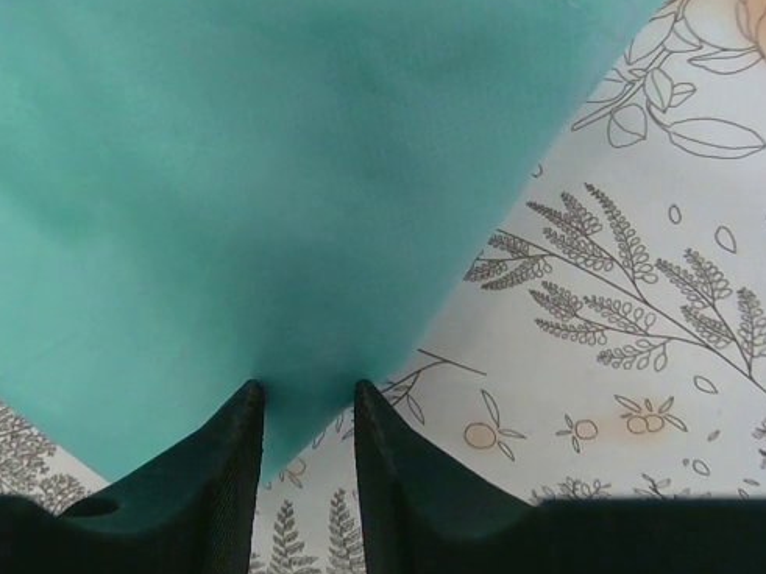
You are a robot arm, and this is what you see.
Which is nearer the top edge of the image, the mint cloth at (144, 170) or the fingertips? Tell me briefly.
The mint cloth at (144, 170) is closer to the top edge than the fingertips.

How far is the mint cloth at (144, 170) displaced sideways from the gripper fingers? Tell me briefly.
Probably 4.4cm left.

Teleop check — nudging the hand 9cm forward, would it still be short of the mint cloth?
no

